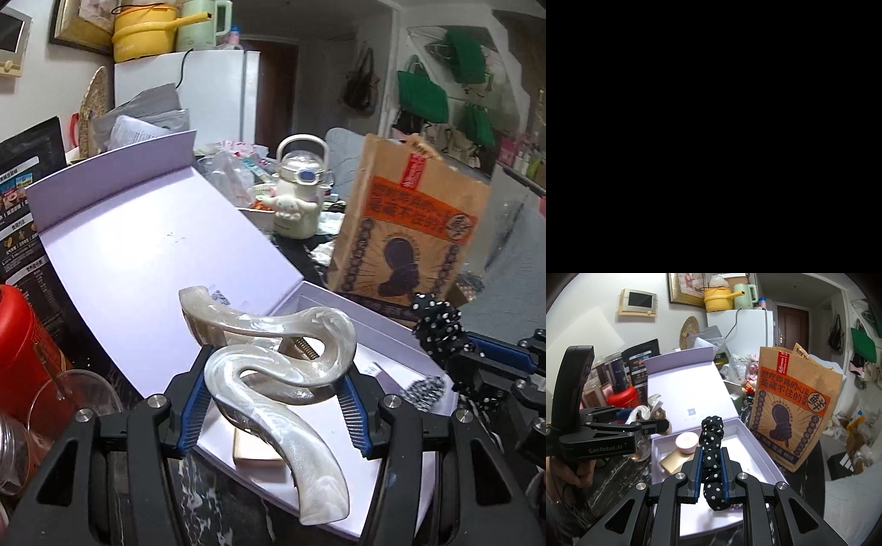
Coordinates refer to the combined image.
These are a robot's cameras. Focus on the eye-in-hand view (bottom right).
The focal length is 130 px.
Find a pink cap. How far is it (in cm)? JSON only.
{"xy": [685, 442], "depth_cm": 26.0}
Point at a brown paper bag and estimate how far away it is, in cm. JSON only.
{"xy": [794, 416], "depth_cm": 19.7}
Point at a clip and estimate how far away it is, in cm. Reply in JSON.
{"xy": [645, 416], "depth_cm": 15.9}
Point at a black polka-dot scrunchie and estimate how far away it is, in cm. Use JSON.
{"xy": [711, 440], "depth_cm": 12.0}
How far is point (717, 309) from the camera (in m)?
0.72
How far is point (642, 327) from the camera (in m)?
0.46
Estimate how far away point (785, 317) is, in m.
2.25
